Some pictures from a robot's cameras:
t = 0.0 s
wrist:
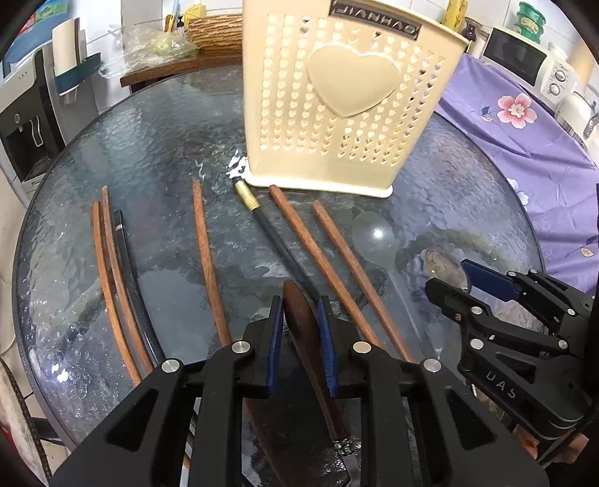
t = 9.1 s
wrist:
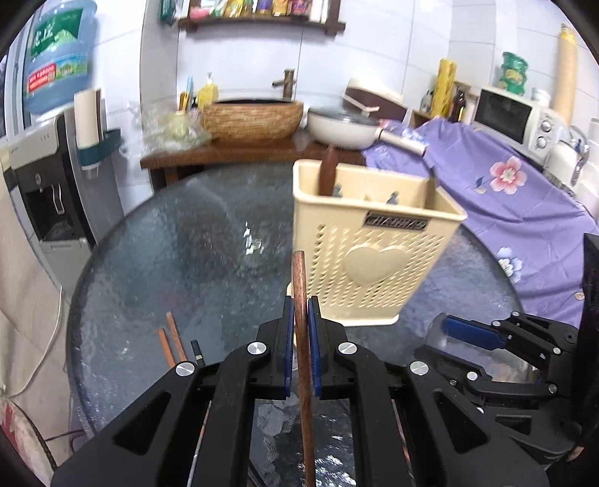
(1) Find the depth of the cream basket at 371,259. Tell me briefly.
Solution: Somewhere near 7.0 inches.
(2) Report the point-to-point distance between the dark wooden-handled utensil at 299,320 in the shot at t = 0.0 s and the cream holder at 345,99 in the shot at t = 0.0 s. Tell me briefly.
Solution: They're about 5.1 inches apart.
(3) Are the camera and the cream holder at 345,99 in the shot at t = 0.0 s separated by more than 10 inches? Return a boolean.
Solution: False
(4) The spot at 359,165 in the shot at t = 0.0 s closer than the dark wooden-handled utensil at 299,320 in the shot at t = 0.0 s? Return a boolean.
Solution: False
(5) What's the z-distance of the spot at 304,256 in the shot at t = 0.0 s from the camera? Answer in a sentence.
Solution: The camera is 6.1 inches from the spot at 304,256 in the shot at t = 0.0 s.
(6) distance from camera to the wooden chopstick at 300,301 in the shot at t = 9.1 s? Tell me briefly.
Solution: Depth: 4.6 inches.
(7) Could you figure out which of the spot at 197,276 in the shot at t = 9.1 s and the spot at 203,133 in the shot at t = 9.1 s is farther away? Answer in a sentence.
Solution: The spot at 203,133 in the shot at t = 9.1 s is the more distant one.
